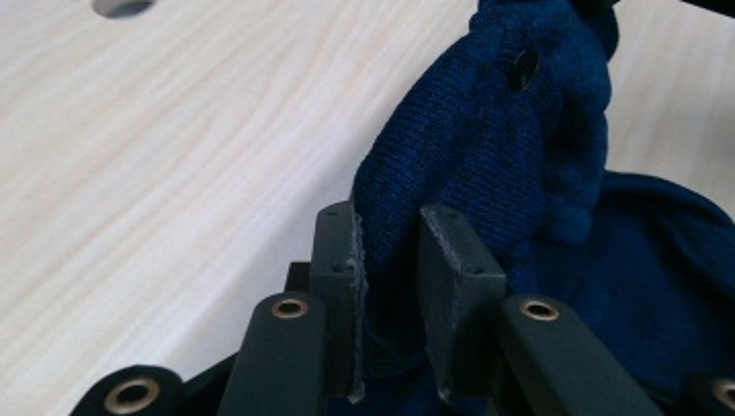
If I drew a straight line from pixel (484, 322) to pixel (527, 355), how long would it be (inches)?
0.6 in
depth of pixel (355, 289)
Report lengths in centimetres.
7.8 cm
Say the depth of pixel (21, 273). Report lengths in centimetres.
22.1 cm
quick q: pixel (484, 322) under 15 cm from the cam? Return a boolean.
true
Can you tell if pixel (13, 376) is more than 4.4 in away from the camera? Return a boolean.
true
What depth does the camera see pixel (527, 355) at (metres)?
0.061 m
